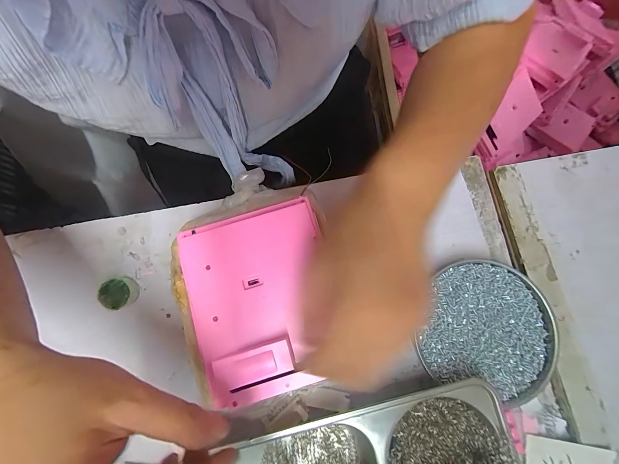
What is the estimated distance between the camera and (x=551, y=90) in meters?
0.615

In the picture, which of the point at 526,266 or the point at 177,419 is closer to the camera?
the point at 177,419

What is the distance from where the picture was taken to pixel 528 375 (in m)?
0.269

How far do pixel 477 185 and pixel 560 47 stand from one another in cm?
57.0

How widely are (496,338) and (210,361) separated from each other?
27.0cm

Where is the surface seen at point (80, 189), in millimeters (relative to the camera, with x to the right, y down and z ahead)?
(-641, -118, 788)

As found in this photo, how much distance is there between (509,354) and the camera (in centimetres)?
27.5

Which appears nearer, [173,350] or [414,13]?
[414,13]

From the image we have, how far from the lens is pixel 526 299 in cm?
28.2

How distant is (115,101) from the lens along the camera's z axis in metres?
0.228

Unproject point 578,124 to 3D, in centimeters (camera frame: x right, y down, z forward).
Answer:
(64.6, -25.9, 67.7)

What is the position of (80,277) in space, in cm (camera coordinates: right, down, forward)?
(-24.8, 5.0, 30.4)

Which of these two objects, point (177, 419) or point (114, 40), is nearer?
point (177, 419)

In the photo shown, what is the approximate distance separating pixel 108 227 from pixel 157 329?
0.126 meters

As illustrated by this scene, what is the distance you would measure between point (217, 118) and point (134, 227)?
160mm

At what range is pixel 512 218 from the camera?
306 mm

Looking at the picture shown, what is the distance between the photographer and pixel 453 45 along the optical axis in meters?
0.239

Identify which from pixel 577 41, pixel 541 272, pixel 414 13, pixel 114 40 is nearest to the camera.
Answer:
pixel 114 40

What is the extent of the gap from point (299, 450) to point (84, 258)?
30.0 centimetres

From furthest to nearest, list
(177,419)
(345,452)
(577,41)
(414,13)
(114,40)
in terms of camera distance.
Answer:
(577,41) > (345,452) > (414,13) > (114,40) > (177,419)

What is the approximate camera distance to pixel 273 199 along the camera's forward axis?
0.952 feet

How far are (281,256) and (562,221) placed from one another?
313mm

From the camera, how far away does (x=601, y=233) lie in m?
0.298
